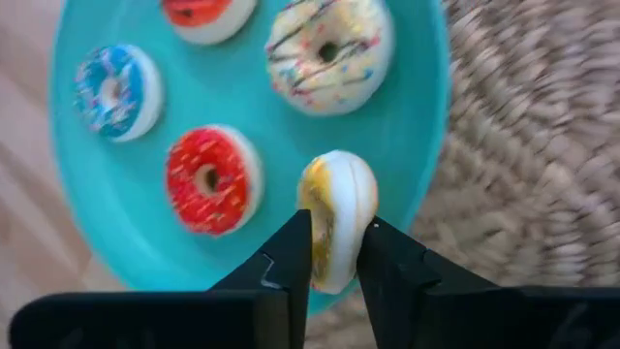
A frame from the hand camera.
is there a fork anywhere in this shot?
no, no fork
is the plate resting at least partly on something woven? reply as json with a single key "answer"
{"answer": "yes"}
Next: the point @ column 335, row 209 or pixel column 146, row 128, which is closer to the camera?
The point @ column 335, row 209.
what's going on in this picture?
a black gripper is at a small yellow and white donut over a teal plate that holds several other colorful mini donuts, with a woven mat off to the right.
